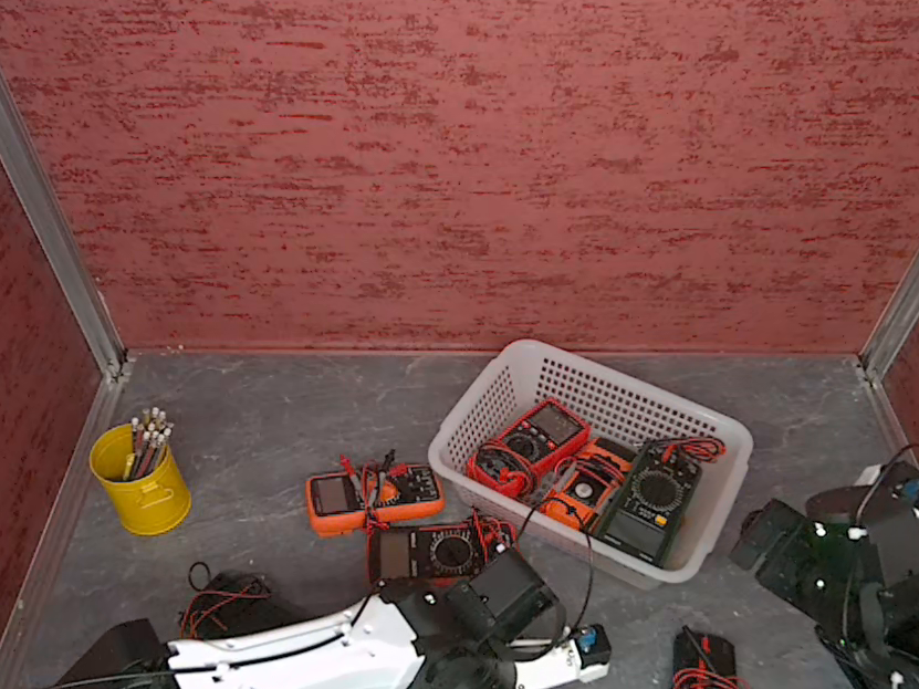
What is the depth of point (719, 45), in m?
0.90
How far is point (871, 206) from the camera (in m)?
1.07
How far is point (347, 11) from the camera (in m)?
0.87
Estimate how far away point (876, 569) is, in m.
0.53
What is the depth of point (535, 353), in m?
1.10
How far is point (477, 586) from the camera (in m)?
0.67
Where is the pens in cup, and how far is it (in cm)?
(152, 428), 91.2 cm
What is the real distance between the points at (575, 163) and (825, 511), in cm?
61.2
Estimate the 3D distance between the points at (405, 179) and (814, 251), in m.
0.58
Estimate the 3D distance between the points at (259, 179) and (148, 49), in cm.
19.1
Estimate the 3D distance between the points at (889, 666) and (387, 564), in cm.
59.3
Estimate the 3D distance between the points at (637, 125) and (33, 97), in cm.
72.4
